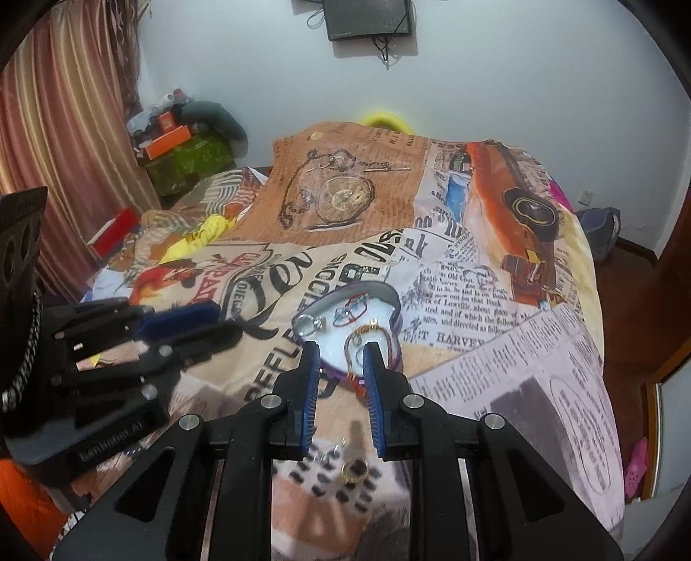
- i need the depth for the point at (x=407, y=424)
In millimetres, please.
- 71 millimetres from the camera.
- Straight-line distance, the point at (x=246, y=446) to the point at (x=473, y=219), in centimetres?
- The distance is about 52.1 centimetres.
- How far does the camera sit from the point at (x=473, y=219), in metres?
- Looks like 0.458 metres.
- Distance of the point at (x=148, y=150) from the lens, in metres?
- About 1.069 metres from the camera.
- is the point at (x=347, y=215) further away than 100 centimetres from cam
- No.
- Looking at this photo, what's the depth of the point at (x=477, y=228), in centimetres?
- I'd estimate 44.4 centimetres.
